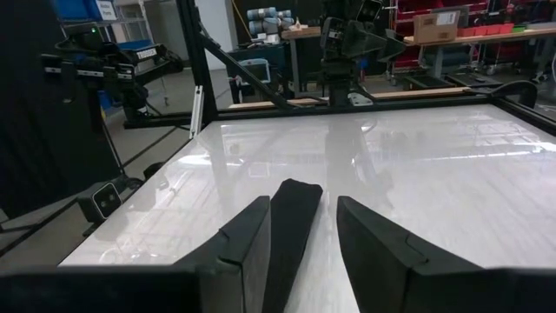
I'd like the distance from the camera to point 2,22.
Answer: about 1.84 m
I'd like the distance from the camera to point 28,276.
Answer: about 0.03 m
I'd like the distance from the camera to point 179,251.
Answer: about 0.34 m
I'd like the distance from the camera to point 469,36.
Answer: about 2.59 m
I'd like the distance from the camera to point 286,224.
Answer: about 0.35 m
